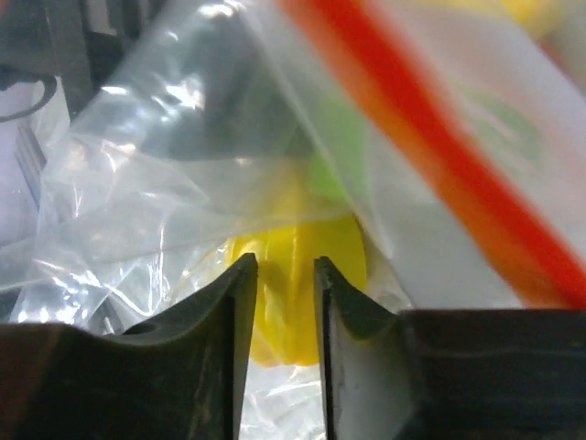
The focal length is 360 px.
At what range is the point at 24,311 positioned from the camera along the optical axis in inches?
15.99

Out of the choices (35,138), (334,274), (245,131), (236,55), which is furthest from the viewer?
(35,138)

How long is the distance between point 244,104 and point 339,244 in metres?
0.074

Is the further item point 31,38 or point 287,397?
point 287,397

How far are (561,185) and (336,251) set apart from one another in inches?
3.33

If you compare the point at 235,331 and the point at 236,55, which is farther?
the point at 236,55

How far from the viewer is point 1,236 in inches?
28.82

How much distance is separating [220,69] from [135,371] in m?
0.126

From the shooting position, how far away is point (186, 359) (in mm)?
75

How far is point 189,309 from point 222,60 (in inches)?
4.03

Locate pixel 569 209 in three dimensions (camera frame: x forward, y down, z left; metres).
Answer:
(0.121, -0.003, -0.091)

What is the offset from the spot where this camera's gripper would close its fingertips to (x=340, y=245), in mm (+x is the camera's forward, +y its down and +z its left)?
(7, -5, -21)

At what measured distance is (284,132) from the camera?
6.62 inches

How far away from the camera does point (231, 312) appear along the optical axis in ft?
0.373

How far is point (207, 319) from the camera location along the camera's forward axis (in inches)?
3.52

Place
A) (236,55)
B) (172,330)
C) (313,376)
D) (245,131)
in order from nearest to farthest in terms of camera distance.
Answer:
(172,330)
(236,55)
(245,131)
(313,376)

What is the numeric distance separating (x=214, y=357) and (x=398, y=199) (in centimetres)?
9.6

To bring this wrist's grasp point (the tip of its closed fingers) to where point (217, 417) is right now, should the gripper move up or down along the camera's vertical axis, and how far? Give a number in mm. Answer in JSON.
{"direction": "down", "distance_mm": 41}

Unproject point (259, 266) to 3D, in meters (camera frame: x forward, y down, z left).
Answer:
(0.152, 0.021, 0.017)

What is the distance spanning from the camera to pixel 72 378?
44mm

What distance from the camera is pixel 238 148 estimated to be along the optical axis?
0.173 m

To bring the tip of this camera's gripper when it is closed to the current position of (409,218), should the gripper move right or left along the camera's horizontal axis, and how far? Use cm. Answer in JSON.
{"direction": "right", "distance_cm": 4.9}

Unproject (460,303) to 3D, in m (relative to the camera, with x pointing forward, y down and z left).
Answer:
(0.148, 0.036, -0.066)

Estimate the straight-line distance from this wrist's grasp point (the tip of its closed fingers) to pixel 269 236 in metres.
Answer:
0.013

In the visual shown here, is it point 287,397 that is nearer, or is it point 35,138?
point 287,397

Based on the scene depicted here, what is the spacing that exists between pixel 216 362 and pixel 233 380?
0.065 ft

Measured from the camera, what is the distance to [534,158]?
12.3 centimetres
